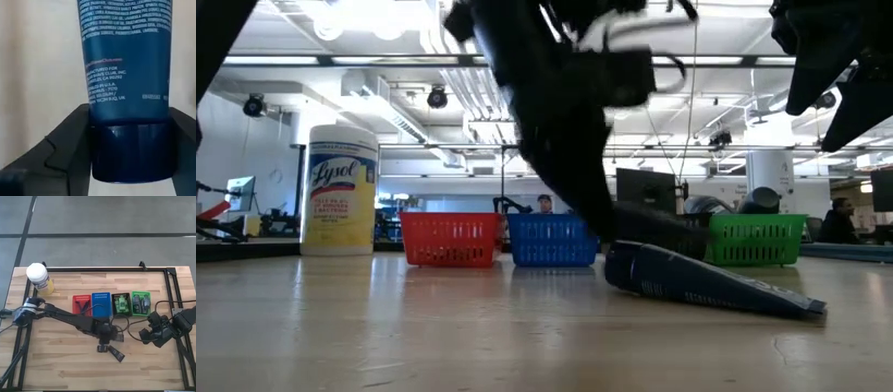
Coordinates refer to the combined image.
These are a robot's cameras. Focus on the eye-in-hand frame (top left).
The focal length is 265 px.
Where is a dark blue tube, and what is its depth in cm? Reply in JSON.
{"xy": [122, 19], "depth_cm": 8.9}
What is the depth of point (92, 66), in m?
0.090
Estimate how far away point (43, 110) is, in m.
0.134
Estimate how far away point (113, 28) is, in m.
0.089
